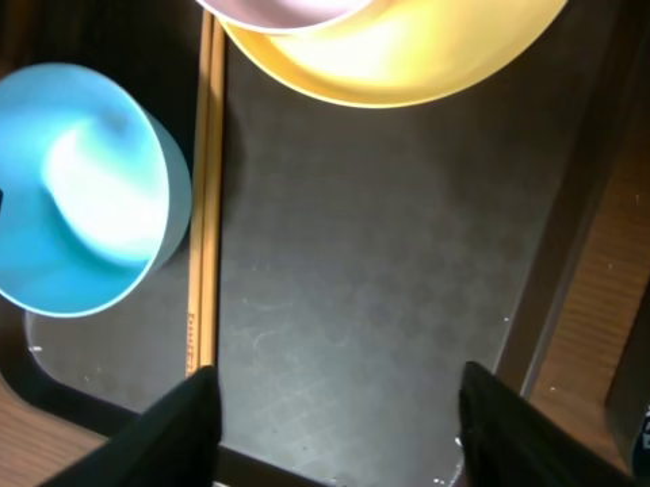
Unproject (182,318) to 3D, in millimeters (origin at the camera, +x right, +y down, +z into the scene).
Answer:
(-82, 43, 254)

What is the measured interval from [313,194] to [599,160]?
14.1 cm

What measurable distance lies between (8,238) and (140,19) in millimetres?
139

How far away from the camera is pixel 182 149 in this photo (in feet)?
0.802

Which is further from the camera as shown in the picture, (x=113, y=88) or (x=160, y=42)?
(x=160, y=42)

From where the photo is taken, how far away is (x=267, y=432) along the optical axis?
0.251 metres

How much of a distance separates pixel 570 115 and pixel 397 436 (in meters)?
0.186

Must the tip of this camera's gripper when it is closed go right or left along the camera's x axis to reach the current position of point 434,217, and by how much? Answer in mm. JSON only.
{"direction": "right", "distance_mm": 54}

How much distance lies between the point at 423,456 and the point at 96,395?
0.197m

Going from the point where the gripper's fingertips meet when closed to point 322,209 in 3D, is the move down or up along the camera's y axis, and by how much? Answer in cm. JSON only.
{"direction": "up", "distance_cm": 5.3}

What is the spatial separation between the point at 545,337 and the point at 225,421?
0.181m

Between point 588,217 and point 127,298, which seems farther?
point 127,298

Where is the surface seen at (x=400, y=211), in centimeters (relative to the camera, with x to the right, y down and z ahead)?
(3.9, -1.6, 22.6)

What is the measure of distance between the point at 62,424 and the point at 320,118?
24.0cm

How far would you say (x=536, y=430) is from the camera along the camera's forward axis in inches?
2.52

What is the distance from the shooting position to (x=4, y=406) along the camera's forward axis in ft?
0.933

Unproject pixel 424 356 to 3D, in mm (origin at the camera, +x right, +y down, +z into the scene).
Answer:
(52, 59, 230)

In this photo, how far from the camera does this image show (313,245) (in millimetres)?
236

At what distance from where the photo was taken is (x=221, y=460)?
0.255 metres

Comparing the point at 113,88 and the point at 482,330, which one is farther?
the point at 482,330

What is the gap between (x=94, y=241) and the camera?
25.9 cm

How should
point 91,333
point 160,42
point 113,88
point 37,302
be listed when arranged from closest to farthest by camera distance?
point 113,88
point 37,302
point 160,42
point 91,333

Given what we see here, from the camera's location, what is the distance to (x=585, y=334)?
0.215 metres

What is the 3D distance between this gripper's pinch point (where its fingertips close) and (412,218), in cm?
14.5

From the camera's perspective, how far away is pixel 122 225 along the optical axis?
254mm

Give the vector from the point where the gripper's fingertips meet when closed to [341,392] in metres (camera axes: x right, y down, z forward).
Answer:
(0.008, 0.047, 0.145)

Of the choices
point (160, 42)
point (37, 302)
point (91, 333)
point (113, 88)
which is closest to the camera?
point (113, 88)
